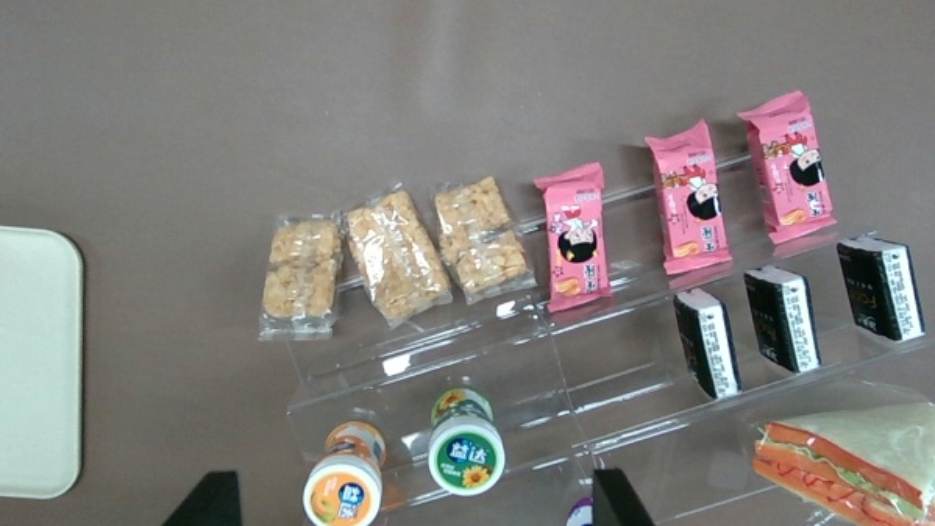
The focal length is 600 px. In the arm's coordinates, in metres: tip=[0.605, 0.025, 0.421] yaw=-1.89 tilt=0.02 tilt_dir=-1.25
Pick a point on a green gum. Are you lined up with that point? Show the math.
Green gum: at (465, 451)
Going straight down, the gripper lands at: (445, 279)
Offset right in the image ≈ 0.014 m
Offset up in the image ≈ -0.109 m
Image right, in the arm's axes = (cos(yaw), sin(yaw)) = (cos(-1.89), sin(-1.89)) = (-0.314, -0.949)
Image up, in the arm's axes = (-sin(yaw), cos(yaw)) = (0.949, -0.314)
Move = offset right × image right + offset up × image up = 0.014 × (-0.314, -0.949) + (-0.109) × (0.949, -0.314) = (-0.108, 0.021) m
Goal = tip + move = (0.605, 0.025) + (-0.108, 0.021) = (0.497, 0.046) m
Length of the move = √((-0.108)² + 0.021²) = 0.110 m
Lined up (within 0.02 m)? 0.110 ≥ 0.02, so no
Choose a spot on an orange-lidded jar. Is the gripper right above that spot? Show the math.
Orange-lidded jar: at (342, 495)
Going straight down, the gripper lands at: (445, 279)
Offset right in the image ≈ -0.075 m
Offset up in the image ≈ -0.137 m
Image right, in the arm's axes = (cos(yaw), sin(yaw)) = (cos(-1.89), sin(-1.89)) = (-0.314, -0.949)
Image up, in the arm's axes = (-sin(yaw), cos(yaw)) = (0.949, -0.314)
Move = offset right × image right + offset up × image up = -0.075 × (-0.314, -0.949) + (-0.137) × (0.949, -0.314) = (-0.106, 0.114) m
Goal = tip + move = (0.605, 0.025) + (-0.106, 0.114) = (0.499, 0.139) m
Length of the move = √((-0.106)² + 0.114²) = 0.156 m
Lined up (within 0.02 m)? 0.156 ≥ 0.02, so no
